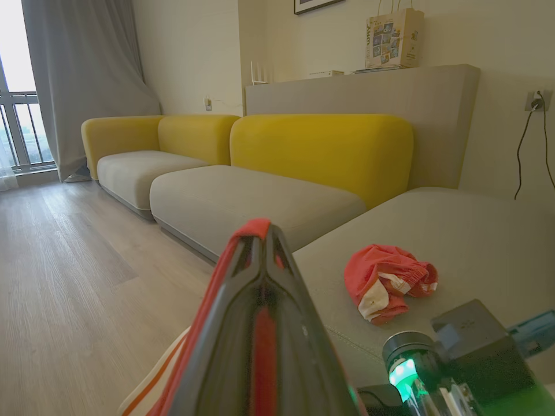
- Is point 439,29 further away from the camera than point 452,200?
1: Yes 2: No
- 1: Yes
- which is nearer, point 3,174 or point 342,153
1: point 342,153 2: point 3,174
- 1: point 342,153
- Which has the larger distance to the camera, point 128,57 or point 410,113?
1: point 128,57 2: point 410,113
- 1: point 128,57
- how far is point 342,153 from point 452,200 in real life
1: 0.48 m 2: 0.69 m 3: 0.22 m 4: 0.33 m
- 1: 0.48 m
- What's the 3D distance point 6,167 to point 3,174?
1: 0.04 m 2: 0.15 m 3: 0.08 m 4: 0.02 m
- 3: 0.08 m
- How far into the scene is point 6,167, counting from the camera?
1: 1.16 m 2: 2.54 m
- 2: 2.54 m
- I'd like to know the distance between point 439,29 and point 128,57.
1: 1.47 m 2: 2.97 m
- 2: 2.97 m
